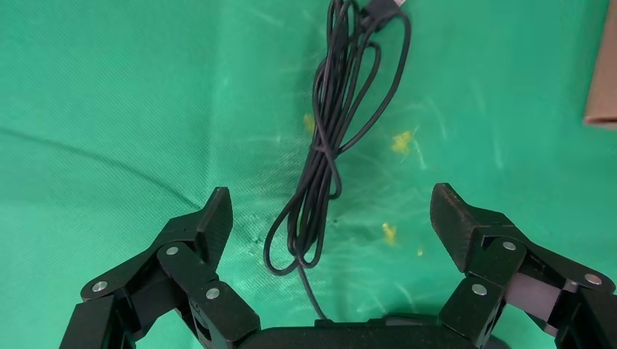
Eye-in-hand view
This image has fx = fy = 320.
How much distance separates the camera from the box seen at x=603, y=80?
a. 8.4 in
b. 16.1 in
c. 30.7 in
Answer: a.
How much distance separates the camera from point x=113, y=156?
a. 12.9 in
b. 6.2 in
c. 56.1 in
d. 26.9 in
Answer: b.
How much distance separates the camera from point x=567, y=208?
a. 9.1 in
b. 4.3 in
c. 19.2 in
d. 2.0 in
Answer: a.
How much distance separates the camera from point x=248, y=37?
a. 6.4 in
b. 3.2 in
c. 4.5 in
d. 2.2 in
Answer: a.
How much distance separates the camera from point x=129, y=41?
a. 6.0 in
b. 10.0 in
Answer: a.
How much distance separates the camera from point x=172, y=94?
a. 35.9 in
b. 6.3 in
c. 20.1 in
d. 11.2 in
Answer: b.
